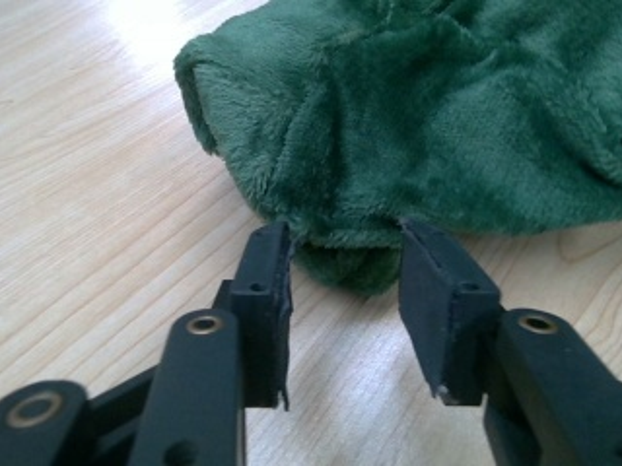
Need depth of the cloth near (x=436, y=107) from the camera. Answer: Roughly 0.138 m
i need the depth for the spot at pixel (x=366, y=164) Answer: Roughly 0.124 m
What is the depth value of the spot at pixel (x=391, y=420)? Answer: Roughly 0.120 m
In this picture, how far from the camera is the spot at pixel (x=337, y=92)? Answer: Roughly 0.132 m
